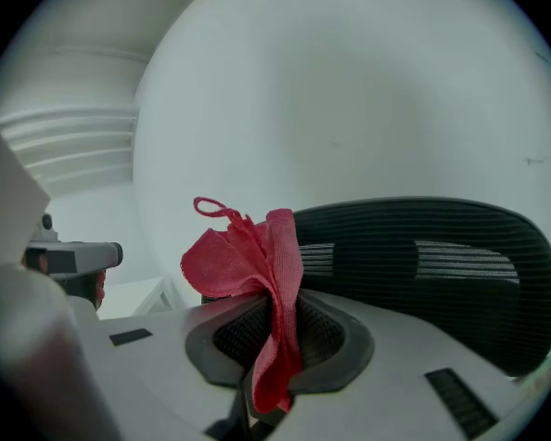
Say the depth of the point at 299,175. Reply in plain English.
Answer: Its depth is about 22.0 centimeters.
Say the depth of the point at 318,255. Reply in plain English.
Answer: Its depth is about 11.0 centimeters.
Say the depth of the point at 303,141. Reply in plain English.
Answer: Its depth is about 20.2 centimeters.
